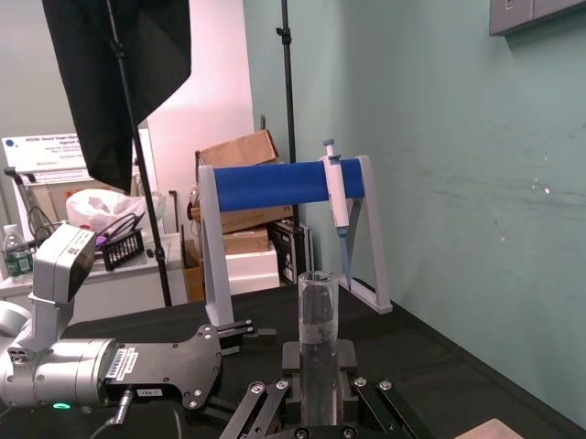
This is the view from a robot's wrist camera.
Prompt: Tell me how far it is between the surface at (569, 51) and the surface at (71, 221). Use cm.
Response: 148.8 cm.

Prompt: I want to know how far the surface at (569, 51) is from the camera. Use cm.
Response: 59.0 cm.

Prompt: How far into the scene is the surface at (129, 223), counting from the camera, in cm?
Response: 122.3 cm.

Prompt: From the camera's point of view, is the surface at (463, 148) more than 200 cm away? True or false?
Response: False.

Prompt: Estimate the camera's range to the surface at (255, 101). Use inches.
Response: 101.6 in.

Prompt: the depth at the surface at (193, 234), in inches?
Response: 99.4 in.

